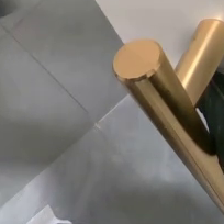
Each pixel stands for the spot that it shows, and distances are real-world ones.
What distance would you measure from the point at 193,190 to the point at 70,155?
12.20 inches

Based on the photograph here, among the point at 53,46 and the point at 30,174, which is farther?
the point at 30,174

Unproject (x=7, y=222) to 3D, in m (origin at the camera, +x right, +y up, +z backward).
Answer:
(-0.271, -0.288, -0.913)

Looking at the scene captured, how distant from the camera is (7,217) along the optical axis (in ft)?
3.03

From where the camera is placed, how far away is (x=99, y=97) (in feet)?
2.88

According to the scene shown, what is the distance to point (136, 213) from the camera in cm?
80.7

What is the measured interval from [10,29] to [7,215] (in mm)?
533

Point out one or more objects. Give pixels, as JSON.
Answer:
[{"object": "handle", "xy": [179, 107]}]

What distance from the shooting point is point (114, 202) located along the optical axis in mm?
836

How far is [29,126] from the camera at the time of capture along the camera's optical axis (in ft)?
2.69

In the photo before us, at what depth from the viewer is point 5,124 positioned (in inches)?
30.45

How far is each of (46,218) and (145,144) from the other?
299 millimetres

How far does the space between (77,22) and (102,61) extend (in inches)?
5.26

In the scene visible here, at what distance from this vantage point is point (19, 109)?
0.77 m

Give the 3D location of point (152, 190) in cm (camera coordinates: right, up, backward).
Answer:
(7.9, -16.7, -81.8)

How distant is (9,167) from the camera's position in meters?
0.88
